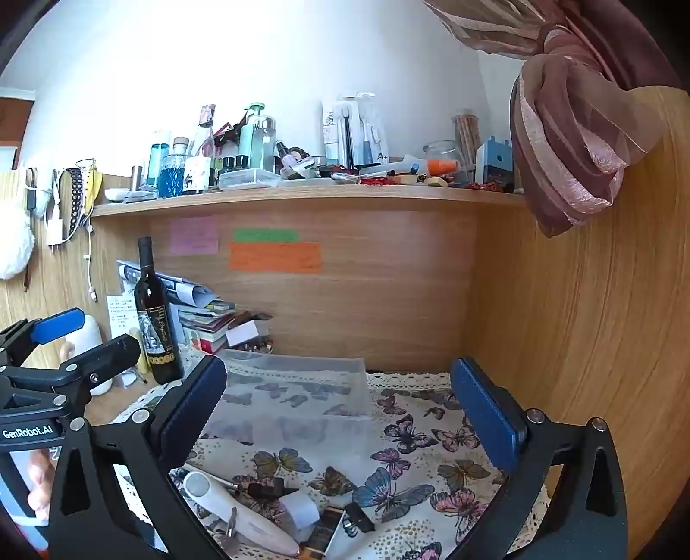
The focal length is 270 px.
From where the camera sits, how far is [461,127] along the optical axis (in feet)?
1.26

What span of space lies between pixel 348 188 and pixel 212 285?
17.09 inches

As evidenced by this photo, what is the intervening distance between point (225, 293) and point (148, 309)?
20.2 cm

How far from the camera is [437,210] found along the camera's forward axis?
1.572 feet

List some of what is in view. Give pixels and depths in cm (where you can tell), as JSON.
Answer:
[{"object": "tied curtain", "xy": [574, 142]}, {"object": "white block", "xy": [302, 508], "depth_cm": 19.1}, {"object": "black clip", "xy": [360, 517]}]

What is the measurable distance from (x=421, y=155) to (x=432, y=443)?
51.8cm

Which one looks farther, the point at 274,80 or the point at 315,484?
the point at 274,80

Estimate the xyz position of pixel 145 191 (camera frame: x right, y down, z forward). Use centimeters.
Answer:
(-34.9, -17.1, 36.7)

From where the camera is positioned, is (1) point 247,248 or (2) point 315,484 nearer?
(2) point 315,484

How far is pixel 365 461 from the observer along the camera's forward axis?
0.974ft

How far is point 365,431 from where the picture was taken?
298mm

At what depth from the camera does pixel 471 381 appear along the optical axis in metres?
0.09

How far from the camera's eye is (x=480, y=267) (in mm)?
454

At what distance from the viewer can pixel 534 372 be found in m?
0.25

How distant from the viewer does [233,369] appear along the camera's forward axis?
18.69 inches

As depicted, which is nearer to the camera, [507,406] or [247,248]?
[507,406]

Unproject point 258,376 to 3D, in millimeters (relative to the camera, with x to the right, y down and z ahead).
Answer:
(-157, 179, 487)

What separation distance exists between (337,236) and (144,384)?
50.9cm
